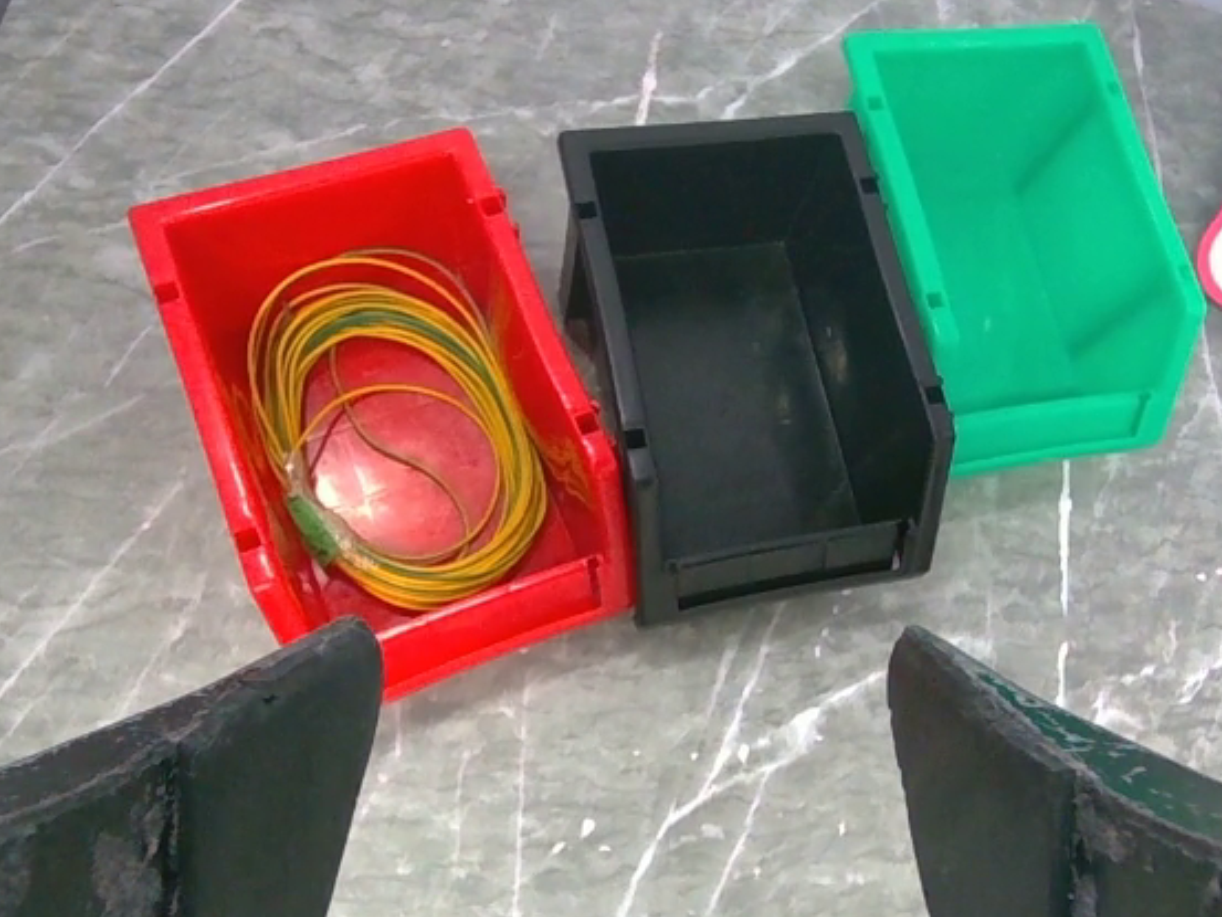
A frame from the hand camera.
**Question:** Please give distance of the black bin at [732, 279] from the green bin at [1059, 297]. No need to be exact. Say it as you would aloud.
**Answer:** one hundred fifty-eight millimetres

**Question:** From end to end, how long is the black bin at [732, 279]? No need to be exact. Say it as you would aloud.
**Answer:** one hundred eighty-two millimetres

